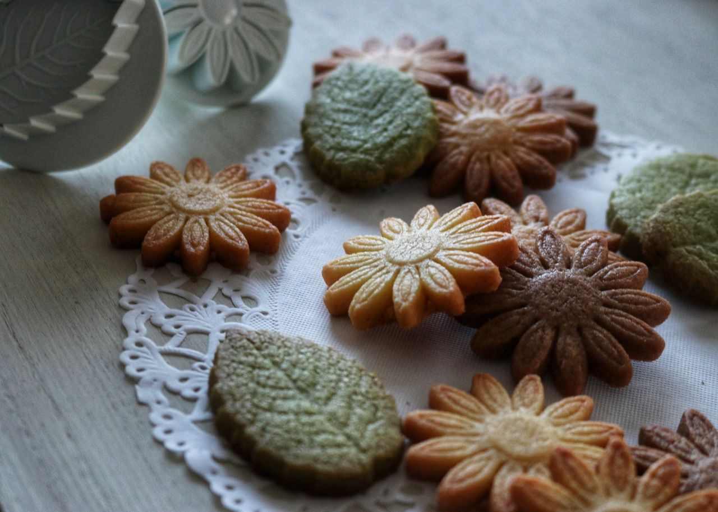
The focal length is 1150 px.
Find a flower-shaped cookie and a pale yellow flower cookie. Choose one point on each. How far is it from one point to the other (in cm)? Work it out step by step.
Flower-shaped cookie: at (569, 315), depth ≈ 28.0 cm
Pale yellow flower cookie: at (419, 266), depth ≈ 28.4 cm
Difference in the image plane ≈ 3.8 cm
Depth difference = 28.4 − 28.0 = 0.4 cm
Distance = √(difference in the image plane² + depth difference²) = √(3.8² + 0.4²) = 3.8 cm
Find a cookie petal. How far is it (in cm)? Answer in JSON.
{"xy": [437, 425], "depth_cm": 25.7}
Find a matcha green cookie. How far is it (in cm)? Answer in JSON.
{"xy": [304, 412], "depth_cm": 25.7}
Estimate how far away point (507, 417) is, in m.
0.257
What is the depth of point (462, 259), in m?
0.281
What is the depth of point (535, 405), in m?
0.261
